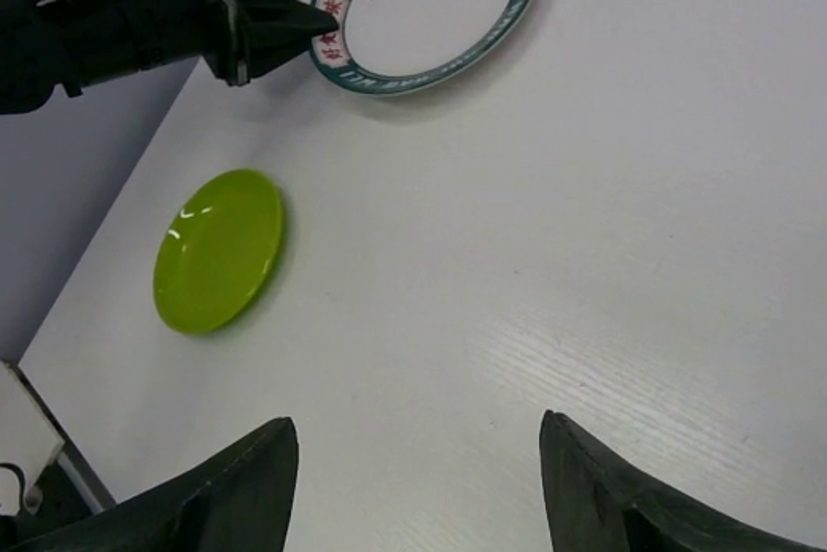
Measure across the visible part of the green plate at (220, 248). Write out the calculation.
Actual span ≈ 14.8 cm
Opposite edges: (180, 330), (259, 172)
Span in pixels = √((259 − 180)² + (330 − 172)²) = 177 px
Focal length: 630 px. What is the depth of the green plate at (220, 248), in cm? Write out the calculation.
Depth = focal length × actual span ÷ span in pixels = 630 × 14.8 ÷ 177 = 52.7 cm
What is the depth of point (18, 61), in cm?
39.1
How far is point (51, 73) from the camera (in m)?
0.405
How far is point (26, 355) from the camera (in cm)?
66.5
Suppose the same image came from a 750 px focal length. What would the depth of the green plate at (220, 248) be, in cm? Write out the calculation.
Depth = focal length × actual span ÷ span in pixels = 750 × 14.8 ÷ 177 = 62.7 cm
